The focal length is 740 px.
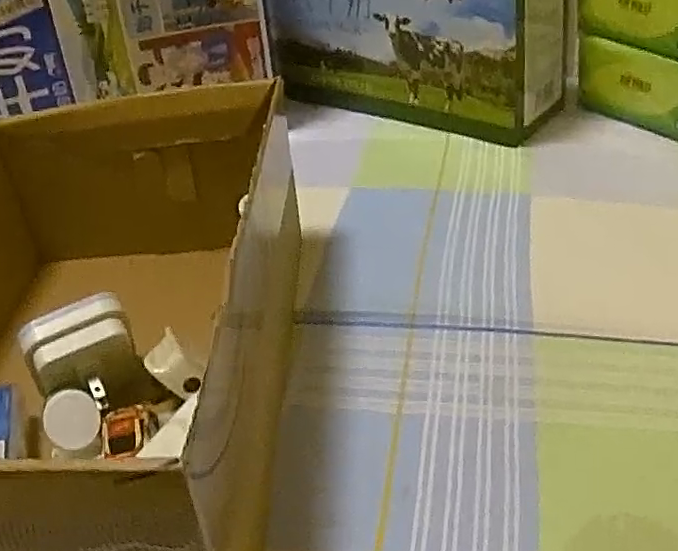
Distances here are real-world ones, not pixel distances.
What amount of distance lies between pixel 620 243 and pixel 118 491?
0.430 meters

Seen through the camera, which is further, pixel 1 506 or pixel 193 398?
pixel 193 398

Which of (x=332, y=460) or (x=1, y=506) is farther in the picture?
(x=332, y=460)

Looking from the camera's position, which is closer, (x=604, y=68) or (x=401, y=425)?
(x=401, y=425)

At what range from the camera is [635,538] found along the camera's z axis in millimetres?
322

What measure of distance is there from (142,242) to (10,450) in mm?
226

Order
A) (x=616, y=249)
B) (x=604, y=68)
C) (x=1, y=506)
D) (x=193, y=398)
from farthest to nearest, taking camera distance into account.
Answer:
(x=604, y=68) > (x=616, y=249) > (x=193, y=398) > (x=1, y=506)

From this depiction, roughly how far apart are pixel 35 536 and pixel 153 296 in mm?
291

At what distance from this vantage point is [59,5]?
0.606 meters

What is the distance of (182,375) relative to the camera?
1.251 ft

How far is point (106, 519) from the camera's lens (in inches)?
8.75

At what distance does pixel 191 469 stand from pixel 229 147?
0.322m

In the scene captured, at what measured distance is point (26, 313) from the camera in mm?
510

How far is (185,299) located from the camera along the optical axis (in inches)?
19.85

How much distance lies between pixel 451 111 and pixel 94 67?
324mm

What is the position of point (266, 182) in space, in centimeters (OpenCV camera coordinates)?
(-3.6, -4.8, 37.7)

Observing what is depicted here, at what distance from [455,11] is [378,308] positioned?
300 mm

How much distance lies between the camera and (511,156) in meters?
0.651

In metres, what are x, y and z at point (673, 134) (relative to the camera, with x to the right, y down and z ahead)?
(0.319, -0.150, 0.667)

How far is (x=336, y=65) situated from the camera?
728 mm

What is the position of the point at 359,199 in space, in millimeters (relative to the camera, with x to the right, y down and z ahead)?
(17, -62, 603)

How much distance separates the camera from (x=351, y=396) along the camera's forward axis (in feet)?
1.366

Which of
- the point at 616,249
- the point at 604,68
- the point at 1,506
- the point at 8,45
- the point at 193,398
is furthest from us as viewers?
the point at 604,68
